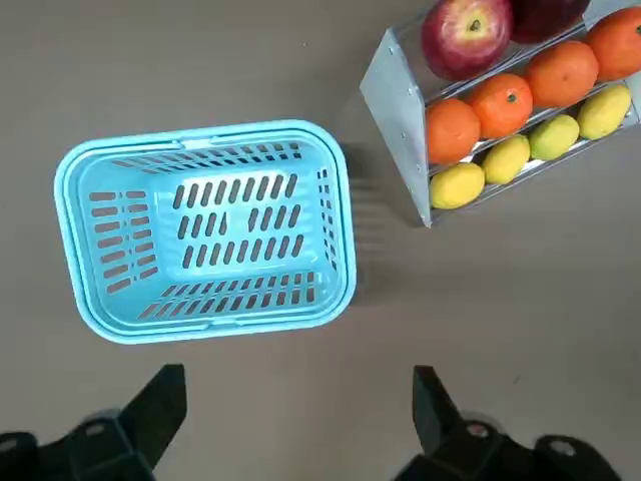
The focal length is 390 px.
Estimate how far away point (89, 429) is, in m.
0.097
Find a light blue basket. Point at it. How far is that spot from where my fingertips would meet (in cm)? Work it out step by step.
Where the fingertips would meet: at (301, 372), depth ~ 15.6 cm
Light blue basket: at (203, 232), depth ~ 60.9 cm
Ahead = object depth - fingertip depth = 60.9 - 15.6 = 45.3 cm
Right of the fingertips ~ -17.7 cm
Down from the fingertips ~ -7.1 cm
Straight-line distance = sqrt(ahead**2 + right**2 + down**2) = sqrt(45.3**2 + (-17.7)**2 + (-7.1)**2) = 49.2 cm
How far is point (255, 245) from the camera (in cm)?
61.3
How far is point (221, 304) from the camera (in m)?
0.502
